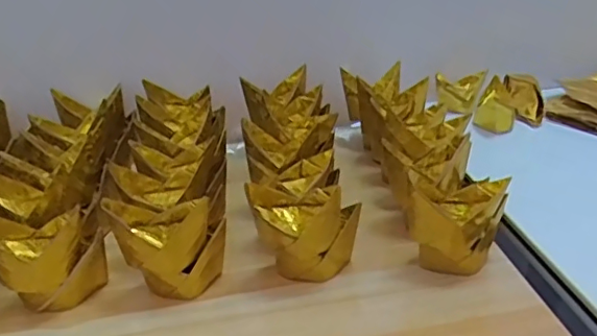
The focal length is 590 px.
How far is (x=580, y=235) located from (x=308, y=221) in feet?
0.629

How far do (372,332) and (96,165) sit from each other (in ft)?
0.715

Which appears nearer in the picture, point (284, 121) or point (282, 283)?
point (282, 283)

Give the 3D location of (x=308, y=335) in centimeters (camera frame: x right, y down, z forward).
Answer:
(0.5, 9.3, 32.7)

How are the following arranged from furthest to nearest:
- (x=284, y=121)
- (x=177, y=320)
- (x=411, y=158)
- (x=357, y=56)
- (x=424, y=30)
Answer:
(x=357, y=56)
(x=424, y=30)
(x=284, y=121)
(x=411, y=158)
(x=177, y=320)

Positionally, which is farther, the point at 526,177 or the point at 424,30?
the point at 424,30

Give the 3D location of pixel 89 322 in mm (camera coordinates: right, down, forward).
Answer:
(-122, 90, 345)

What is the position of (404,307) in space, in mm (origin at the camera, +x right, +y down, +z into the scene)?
(61, 81, 342)

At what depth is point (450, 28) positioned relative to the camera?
514 millimetres

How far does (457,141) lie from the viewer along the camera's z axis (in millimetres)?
403

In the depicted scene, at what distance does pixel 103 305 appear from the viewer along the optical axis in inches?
14.14

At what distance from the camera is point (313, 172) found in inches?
15.59

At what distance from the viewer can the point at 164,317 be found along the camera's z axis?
0.347 metres

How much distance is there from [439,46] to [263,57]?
0.265 meters

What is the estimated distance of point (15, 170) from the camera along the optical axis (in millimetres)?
386

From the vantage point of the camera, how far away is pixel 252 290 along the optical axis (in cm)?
36.7

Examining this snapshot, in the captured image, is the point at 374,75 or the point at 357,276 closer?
the point at 357,276

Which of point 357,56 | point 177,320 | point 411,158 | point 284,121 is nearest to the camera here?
point 177,320

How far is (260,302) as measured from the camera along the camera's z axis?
13.98 inches

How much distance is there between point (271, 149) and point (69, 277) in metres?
0.161

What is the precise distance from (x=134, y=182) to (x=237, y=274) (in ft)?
0.289

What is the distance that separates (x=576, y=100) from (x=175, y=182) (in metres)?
0.374

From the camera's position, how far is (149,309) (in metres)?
0.354
